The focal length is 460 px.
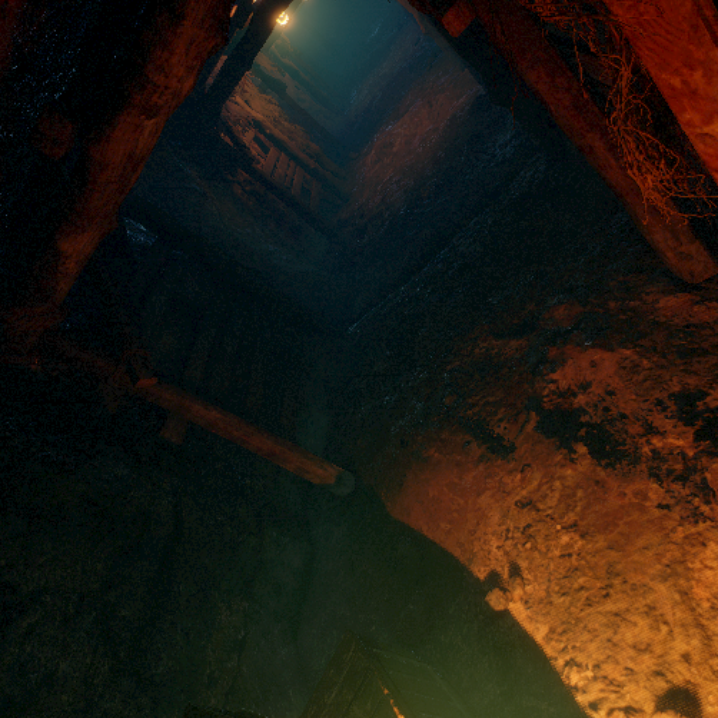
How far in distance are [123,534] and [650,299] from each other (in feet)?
16.0

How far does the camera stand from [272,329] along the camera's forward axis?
672 cm

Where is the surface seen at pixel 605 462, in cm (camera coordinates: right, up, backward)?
(185, -77, -355)

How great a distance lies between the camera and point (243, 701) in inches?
162

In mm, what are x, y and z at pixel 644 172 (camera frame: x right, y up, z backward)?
(998, 658, -1609)

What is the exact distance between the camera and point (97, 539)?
12.6ft

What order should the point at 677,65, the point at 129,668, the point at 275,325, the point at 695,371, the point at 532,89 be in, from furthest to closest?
the point at 275,325 → the point at 129,668 → the point at 695,371 → the point at 532,89 → the point at 677,65

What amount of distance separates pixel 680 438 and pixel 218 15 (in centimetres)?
387

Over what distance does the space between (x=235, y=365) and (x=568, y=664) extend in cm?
483

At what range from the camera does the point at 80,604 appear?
11.7 feet

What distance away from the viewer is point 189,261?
6612 millimetres

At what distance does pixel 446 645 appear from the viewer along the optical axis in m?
3.84

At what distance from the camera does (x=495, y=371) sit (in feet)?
15.8

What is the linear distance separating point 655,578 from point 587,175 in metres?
4.07

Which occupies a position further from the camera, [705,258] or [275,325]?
[275,325]

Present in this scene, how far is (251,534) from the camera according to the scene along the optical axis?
203 inches

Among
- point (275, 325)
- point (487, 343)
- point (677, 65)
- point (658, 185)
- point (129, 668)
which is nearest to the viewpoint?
point (677, 65)

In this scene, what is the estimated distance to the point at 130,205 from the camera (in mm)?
5794

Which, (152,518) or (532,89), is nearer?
(532,89)

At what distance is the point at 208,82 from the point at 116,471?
8.00 metres

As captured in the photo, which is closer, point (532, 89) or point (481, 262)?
point (532, 89)

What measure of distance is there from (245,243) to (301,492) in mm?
4269

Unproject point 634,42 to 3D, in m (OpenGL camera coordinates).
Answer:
(0.77, 0.90, -1.27)
